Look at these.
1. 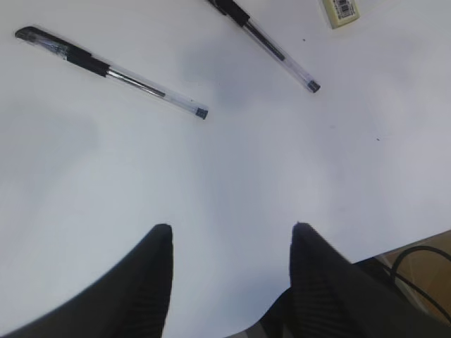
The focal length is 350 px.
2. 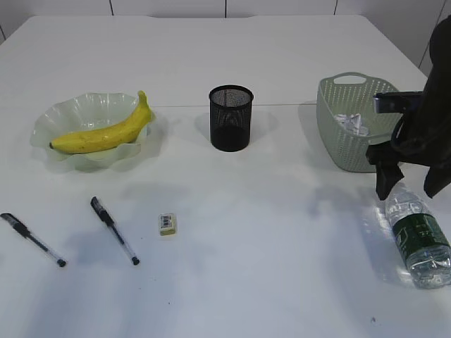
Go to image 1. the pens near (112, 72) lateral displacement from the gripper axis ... left 9.2 centimetres
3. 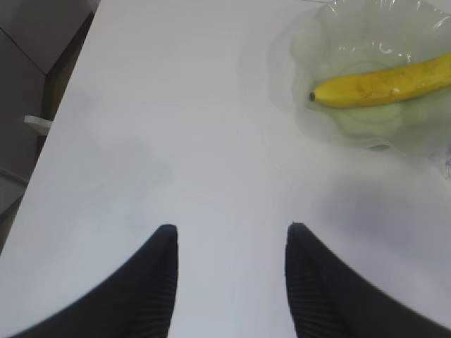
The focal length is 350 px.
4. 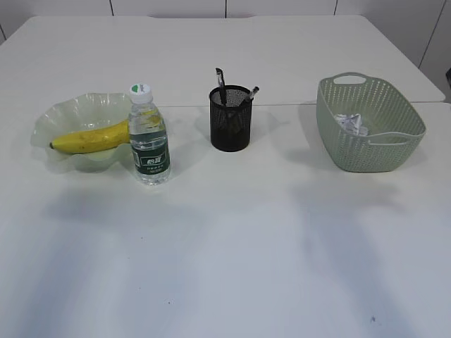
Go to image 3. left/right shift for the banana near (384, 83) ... right 17.9 centimetres
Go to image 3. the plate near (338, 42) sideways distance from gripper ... right 14.0 centimetres
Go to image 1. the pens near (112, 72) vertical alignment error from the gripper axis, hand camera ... up 3.8 centimetres
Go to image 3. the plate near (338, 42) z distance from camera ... 44.7 centimetres
